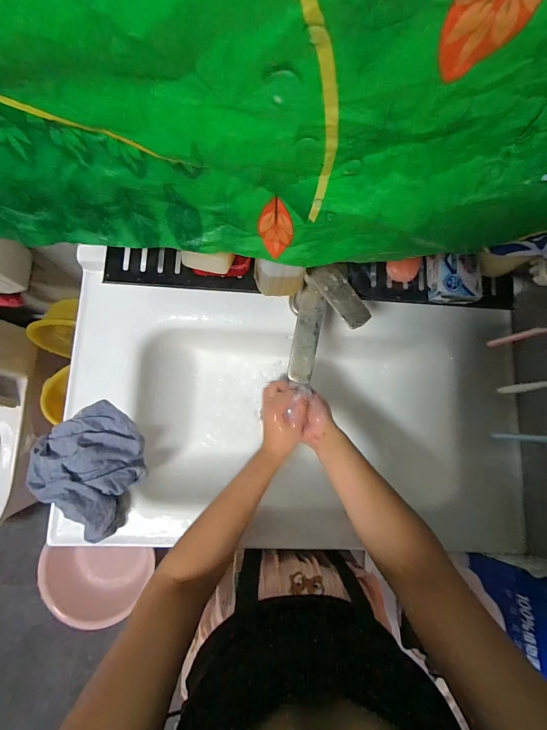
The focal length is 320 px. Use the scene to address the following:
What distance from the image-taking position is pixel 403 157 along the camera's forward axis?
0.553 feet

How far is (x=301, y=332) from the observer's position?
47.1 cm

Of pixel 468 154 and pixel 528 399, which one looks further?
pixel 528 399

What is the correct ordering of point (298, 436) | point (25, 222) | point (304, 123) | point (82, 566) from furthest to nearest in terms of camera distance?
1. point (82, 566)
2. point (298, 436)
3. point (25, 222)
4. point (304, 123)

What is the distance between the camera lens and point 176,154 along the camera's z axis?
0.169m

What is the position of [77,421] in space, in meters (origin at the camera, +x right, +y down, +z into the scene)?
(-0.325, 0.094, 0.536)

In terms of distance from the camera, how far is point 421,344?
675 millimetres

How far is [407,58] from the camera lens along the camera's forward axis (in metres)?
0.113

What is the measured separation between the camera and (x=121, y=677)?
11.64 inches

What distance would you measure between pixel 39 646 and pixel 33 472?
1.068 m

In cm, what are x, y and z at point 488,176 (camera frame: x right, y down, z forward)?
(11.5, -10.1, 17.4)

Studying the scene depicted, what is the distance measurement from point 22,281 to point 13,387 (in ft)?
1.496

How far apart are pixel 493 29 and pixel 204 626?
619 millimetres

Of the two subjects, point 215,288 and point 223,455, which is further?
point 223,455

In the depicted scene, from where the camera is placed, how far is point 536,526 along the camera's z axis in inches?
21.22

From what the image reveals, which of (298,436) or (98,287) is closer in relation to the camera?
(298,436)

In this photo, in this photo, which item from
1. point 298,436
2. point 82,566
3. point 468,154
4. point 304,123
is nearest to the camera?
point 304,123

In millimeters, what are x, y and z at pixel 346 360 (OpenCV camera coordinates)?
(166, -11, 731)

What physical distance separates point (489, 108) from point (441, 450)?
0.631 metres

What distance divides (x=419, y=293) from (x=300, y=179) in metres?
0.352

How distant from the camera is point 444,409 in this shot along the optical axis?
655 millimetres

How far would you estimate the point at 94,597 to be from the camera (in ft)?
3.573

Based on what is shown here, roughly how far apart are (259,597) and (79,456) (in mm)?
337
